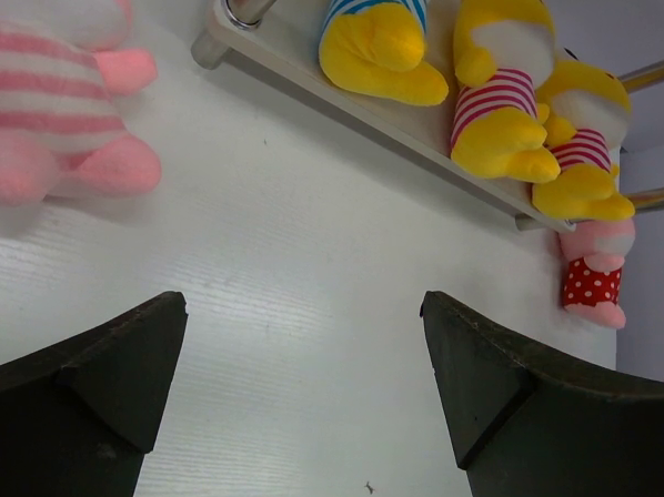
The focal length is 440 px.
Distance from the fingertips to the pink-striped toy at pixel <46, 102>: 17.4 cm.
